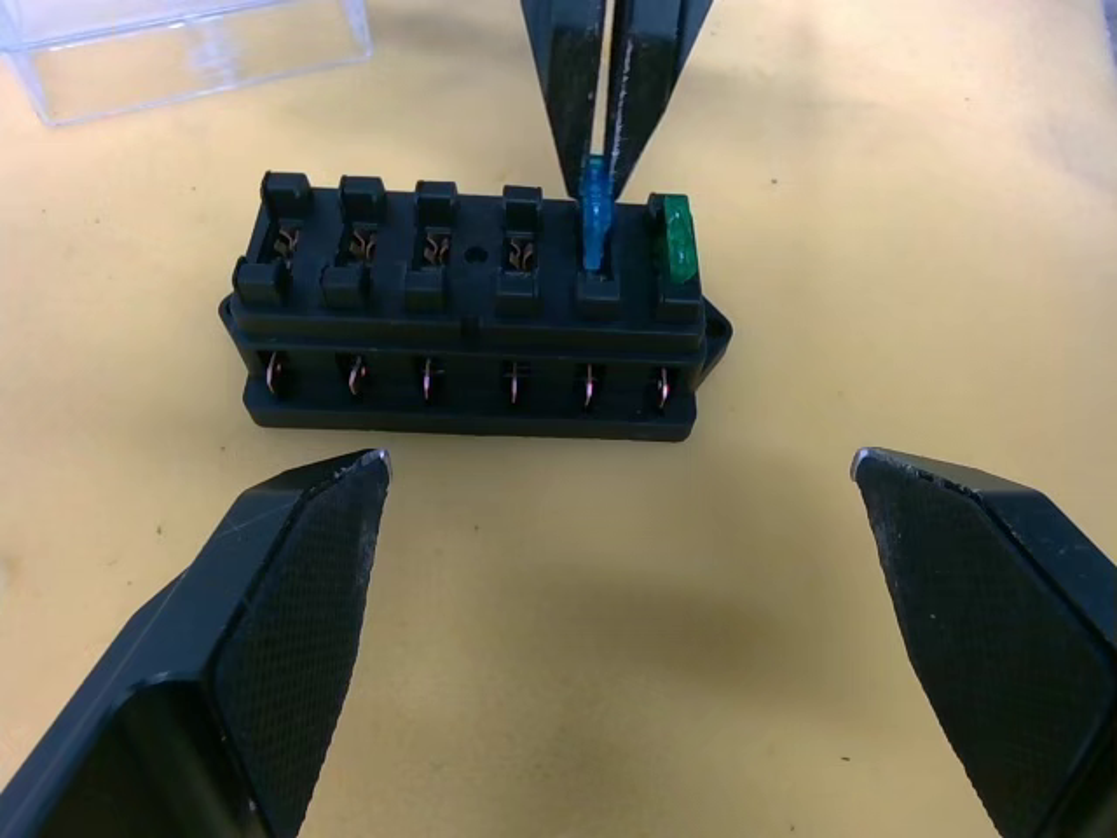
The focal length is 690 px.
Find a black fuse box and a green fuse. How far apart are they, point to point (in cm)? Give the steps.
Black fuse box: pixel (437, 309), depth ≈ 12.5 cm
Green fuse: pixel (676, 208), depth ≈ 13.2 cm
Gap in the image plane ≈ 4.9 cm
Depth gap = 13.2 − 12.5 = 0.7 cm
Total distance = √(gap in the image plane² + depth gap²) = √(4.9² + 0.7²) = 4.9 cm
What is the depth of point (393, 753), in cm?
11.0
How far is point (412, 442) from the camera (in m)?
0.142
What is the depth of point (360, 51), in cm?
20.2
